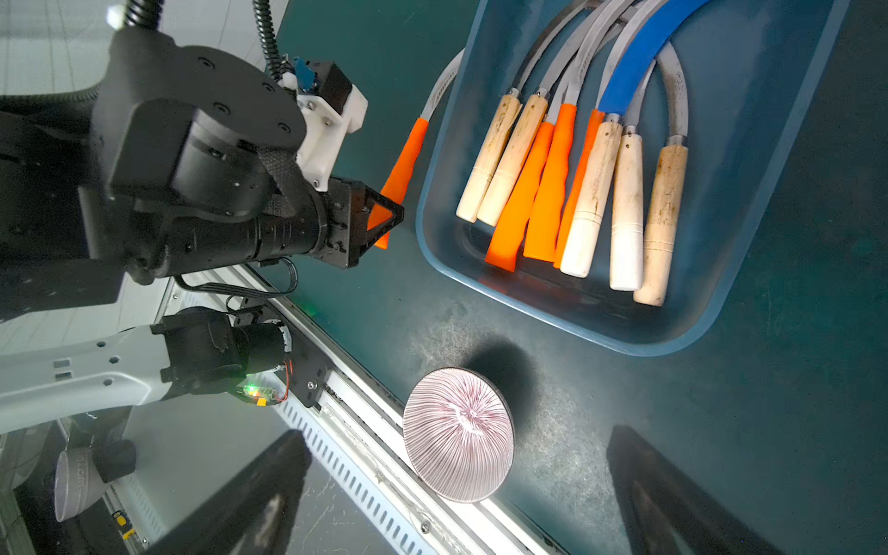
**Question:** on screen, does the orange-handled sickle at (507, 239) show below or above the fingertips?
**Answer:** above

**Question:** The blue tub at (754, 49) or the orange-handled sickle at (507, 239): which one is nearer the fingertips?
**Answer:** the orange-handled sickle

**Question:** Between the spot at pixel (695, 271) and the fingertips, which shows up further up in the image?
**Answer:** the spot at pixel (695, 271)

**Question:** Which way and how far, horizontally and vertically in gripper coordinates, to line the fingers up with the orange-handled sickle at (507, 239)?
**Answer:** right by 5.8 cm; down by 2.5 cm

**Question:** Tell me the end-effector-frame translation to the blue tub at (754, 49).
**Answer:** right by 25.4 cm; up by 12.9 cm; forward by 25.1 cm

